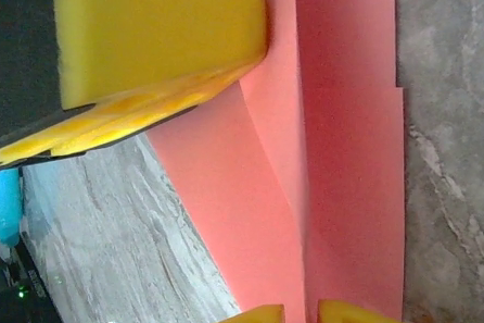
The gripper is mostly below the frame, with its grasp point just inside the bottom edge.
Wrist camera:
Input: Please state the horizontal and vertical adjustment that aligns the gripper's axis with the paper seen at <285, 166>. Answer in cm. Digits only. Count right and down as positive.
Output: -0.4, -2.2
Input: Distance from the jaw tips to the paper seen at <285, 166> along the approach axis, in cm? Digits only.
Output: 3.4
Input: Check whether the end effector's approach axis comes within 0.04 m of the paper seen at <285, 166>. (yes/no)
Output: yes
